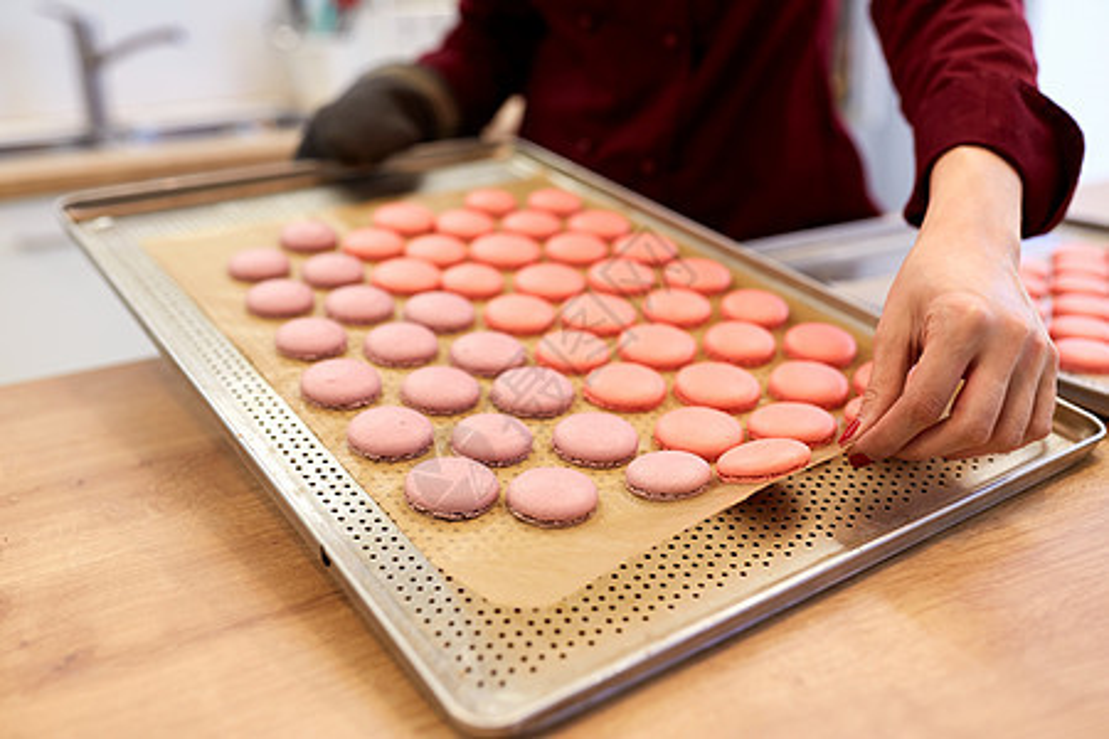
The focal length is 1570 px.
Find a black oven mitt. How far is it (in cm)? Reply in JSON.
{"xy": [380, 117], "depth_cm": 120.0}
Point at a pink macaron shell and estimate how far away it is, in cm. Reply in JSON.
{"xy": [792, 422], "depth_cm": 88.4}
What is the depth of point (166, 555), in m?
0.802
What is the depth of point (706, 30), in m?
1.187
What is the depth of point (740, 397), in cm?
92.2
